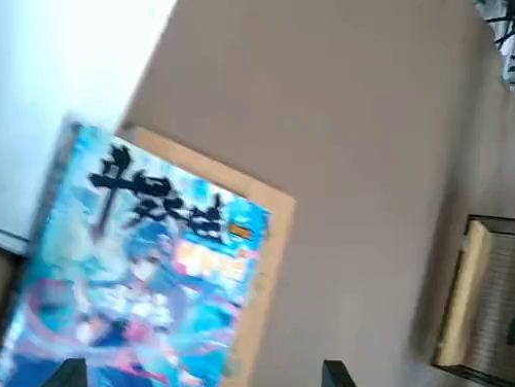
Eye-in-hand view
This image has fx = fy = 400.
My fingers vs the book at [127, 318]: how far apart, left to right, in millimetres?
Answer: Left: 52 millimetres.
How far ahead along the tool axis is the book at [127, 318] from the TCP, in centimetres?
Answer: 7.8 centimetres.
